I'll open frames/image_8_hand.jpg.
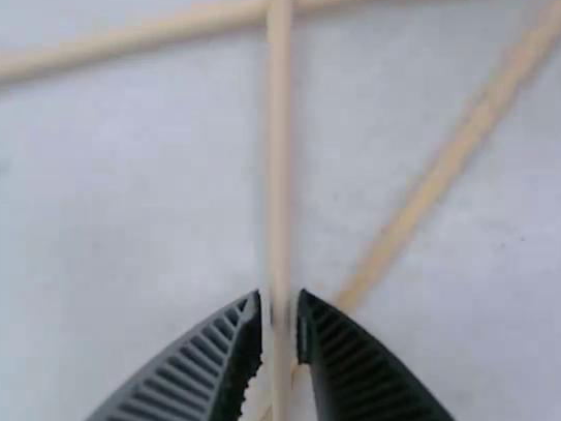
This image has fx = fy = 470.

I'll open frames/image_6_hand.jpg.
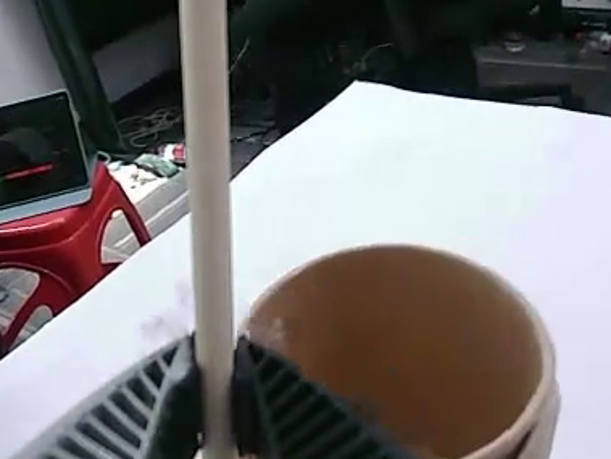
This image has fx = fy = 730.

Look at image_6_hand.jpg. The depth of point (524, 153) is 52.2 centimetres.
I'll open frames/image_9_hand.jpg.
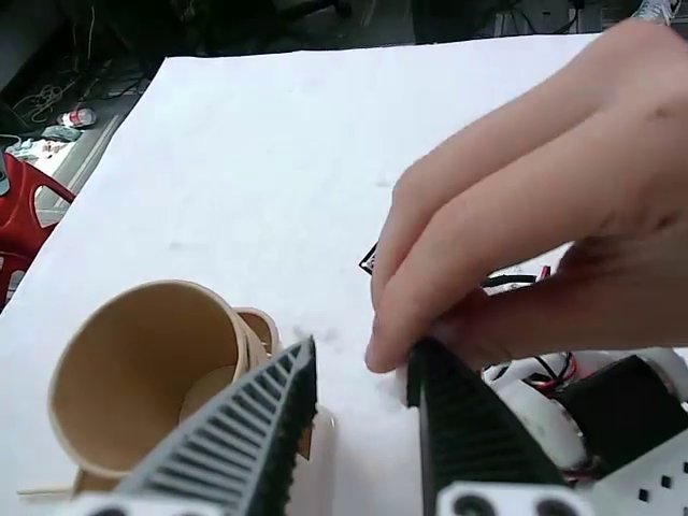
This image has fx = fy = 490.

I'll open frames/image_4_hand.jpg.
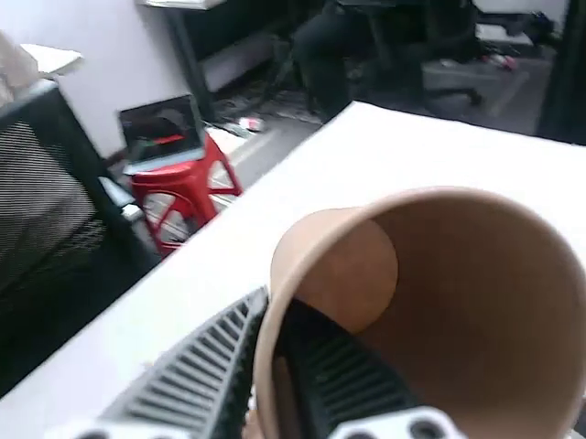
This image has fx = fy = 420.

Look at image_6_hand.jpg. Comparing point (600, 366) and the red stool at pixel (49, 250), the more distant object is the red stool at pixel (49, 250).
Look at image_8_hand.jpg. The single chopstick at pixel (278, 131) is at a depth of 13.2 centimetres.
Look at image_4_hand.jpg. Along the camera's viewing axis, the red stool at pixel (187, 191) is 105.1 centimetres out.
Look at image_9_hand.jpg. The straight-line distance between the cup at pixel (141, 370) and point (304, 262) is 18.6 centimetres.
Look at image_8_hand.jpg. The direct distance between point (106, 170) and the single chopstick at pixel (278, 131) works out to 5.6 centimetres.
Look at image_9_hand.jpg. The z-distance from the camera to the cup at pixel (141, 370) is 20.9 centimetres.
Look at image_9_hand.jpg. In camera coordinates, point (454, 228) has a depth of 10.9 centimetres.
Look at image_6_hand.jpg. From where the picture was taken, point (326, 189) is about 52.9 centimetres away.
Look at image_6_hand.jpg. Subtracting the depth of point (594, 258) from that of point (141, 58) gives 179.4 centimetres.
